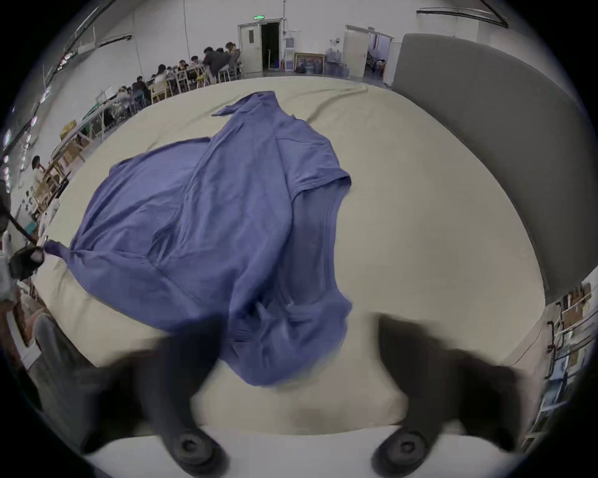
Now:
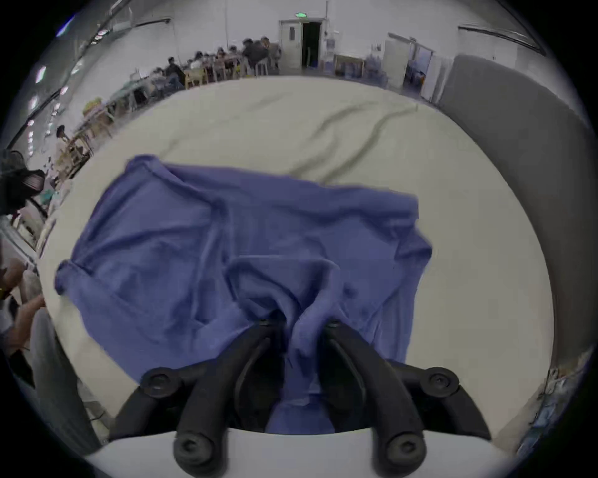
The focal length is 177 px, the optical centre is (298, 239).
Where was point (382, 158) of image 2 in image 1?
[319, 127]
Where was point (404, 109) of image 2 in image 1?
[355, 90]
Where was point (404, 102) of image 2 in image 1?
[357, 87]
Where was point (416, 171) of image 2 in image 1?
[351, 132]
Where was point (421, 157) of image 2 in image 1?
[359, 123]
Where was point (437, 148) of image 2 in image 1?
[380, 116]
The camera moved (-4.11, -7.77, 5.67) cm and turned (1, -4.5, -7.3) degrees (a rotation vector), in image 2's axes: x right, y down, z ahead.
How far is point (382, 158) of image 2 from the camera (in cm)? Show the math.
In image 1: (319, 127)
Lens distortion: too large to triangulate
Depth ≈ 24.4 cm
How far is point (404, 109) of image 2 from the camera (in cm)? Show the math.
In image 1: (355, 90)
Lens distortion: too large to triangulate
Depth ≈ 43.8 cm
